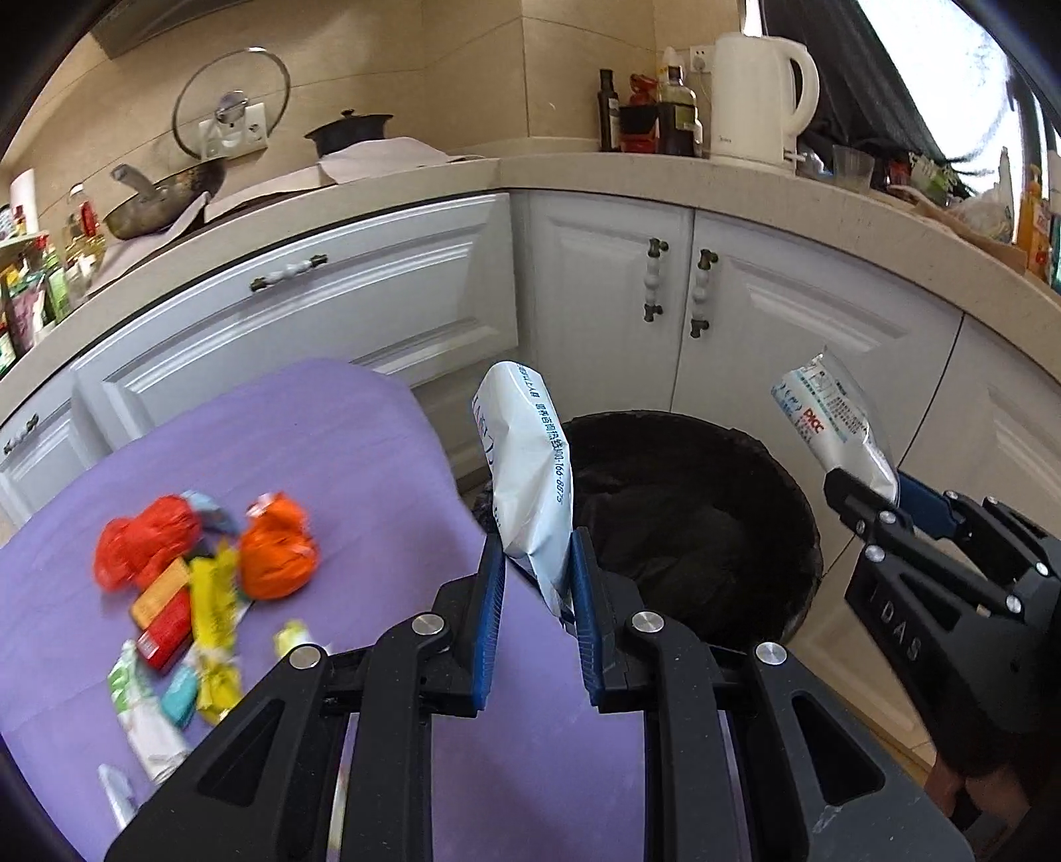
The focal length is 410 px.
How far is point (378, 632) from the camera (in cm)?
15.4
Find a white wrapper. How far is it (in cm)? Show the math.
Location: (524, 444)
Endpoints: (493, 497), (572, 481)
Span in the image = sqrt((572 - 493)^2 + (497 - 481)^2) = 81 px
Real span ≈ 2.4 cm
Distance from the camera = focal length * real span / span in the image = 410 * 2.4 / 81 = 12.1 cm
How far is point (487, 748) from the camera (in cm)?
11.6
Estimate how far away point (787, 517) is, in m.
0.302
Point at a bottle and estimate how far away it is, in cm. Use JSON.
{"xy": [605, 115], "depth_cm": 68.7}
